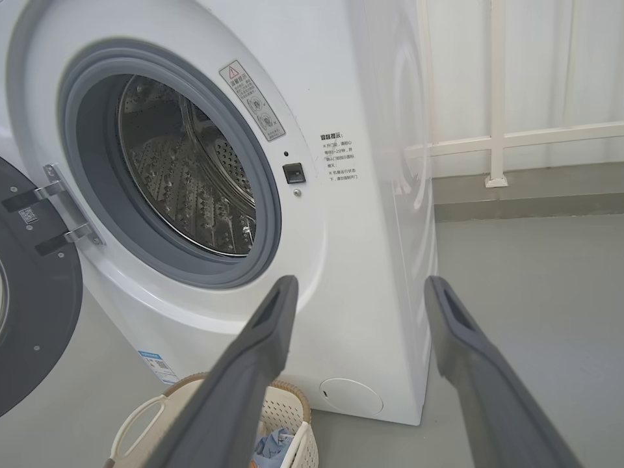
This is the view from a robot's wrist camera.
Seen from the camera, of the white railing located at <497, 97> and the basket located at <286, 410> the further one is the white railing.
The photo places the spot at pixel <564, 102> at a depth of 31 inches.
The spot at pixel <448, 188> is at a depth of 39 inches.
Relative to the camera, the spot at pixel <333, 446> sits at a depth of 20 inches.
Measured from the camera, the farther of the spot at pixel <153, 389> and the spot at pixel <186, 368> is the spot at pixel <153, 389>.
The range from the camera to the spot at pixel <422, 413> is 20 inches.
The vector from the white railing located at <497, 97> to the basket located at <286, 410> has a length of 35 inches.
